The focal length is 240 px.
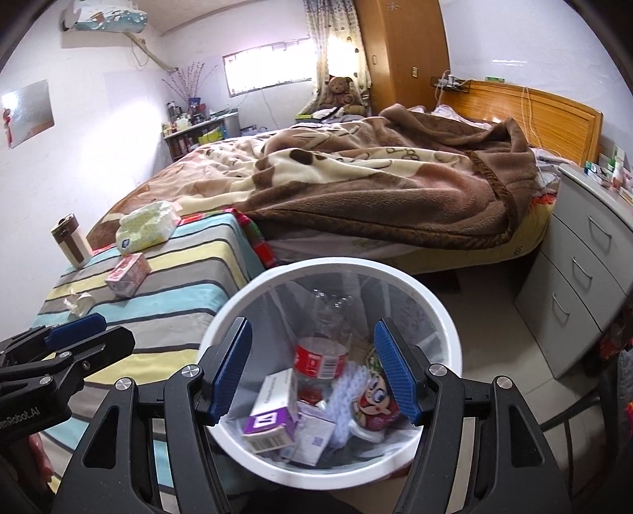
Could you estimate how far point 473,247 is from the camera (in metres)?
0.464

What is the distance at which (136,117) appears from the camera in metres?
1.480

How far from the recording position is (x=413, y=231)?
483mm

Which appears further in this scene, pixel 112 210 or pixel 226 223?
pixel 112 210

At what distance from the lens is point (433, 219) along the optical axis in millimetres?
489

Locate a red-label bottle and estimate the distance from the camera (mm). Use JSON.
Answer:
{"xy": [321, 358], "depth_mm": 258}

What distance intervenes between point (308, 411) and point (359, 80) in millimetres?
2695

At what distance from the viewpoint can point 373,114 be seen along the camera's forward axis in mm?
2114

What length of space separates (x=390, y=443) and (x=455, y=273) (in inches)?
36.67

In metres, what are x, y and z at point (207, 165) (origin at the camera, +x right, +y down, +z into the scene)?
(-0.501, -0.475, 1.050)

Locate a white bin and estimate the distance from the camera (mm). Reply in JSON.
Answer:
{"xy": [443, 316], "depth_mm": 198}

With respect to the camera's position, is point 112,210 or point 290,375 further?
point 112,210

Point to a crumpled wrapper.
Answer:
(79,303)

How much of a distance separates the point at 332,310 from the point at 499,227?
47.6cm

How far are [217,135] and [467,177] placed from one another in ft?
7.370

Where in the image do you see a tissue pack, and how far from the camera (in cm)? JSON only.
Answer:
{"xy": [148, 225], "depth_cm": 39.2}

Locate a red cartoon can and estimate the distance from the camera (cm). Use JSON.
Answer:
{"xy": [374, 399], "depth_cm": 19.4}

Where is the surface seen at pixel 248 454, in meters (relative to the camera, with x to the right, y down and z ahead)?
(-0.045, 0.139, 0.131)

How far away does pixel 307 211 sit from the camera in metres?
0.504

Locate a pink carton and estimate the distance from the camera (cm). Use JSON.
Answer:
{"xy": [129, 275], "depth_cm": 30.1}

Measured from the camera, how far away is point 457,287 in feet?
2.779

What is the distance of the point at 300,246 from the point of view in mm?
526
